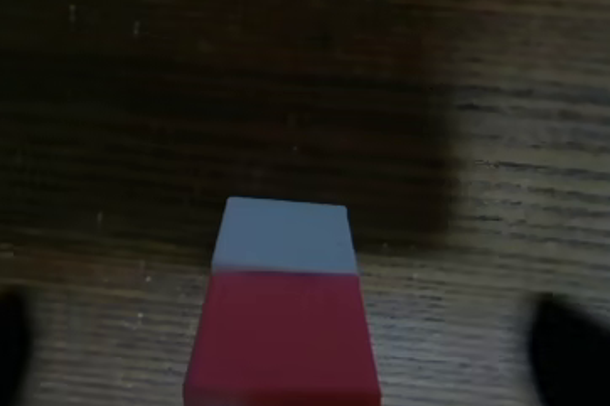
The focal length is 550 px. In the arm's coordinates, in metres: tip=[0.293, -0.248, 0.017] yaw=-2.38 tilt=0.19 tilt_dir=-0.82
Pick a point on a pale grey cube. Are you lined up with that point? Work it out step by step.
Pale grey cube: pixel (283, 236)
Going straight down, the gripper lands at: (276, 250)
Offset right in the image ~ 0.001 m
Offset up in the image ~ 0.011 m
Image right, in the arm's axes = (cos(yaw), sin(yaw)) = (cos(-2.38), sin(-2.38)) = (-0.724, -0.690)
Image up, in the arm's axes = (-sin(yaw), cos(yaw)) = (0.690, -0.724)
Move = offset right * image right + offset up * image up = 0.001 * (-0.724, -0.690) + 0.011 * (0.690, -0.724) = (0.007, -0.009) m
Goal = tip + move = (0.293, -0.248) + (0.007, -0.009) = (0.300, -0.257) m
Length of the move = sqrt(0.007**2 + (-0.009)**2) = 0.011 m
Lined up (within 0.02 m)? 0.011 < 0.02, so yes
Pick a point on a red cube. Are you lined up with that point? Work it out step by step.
Red cube: pixel (283, 366)
Going straight down, the gripper lands at: (276, 250)
Offset right in the image ~ 0.002 m
Offset up in the image ~ 0.009 m (as if seen from straight overhead; perspective puts the point's pixel below the landing spot)
Image right, in the arm's axes = (cos(yaw), sin(yaw)) = (cos(-2.38), sin(-2.38)) = (-0.724, -0.690)
Image up, in the arm's axes = (-sin(yaw), cos(yaw)) = (0.690, -0.724)
Move = offset right * image right + offset up * image up = 0.002 * (-0.724, -0.690) + 0.009 * (0.690, -0.724) = (0.005, -0.008) m
Goal = tip + move = (0.293, -0.248) + (0.005, -0.008) = (0.298, -0.256) m
Length of the move = sqrt(0.005**2 + (-0.008)**2) = 0.009 m
Lined up (within 0.02 m)? 0.009 < 0.02, so yes
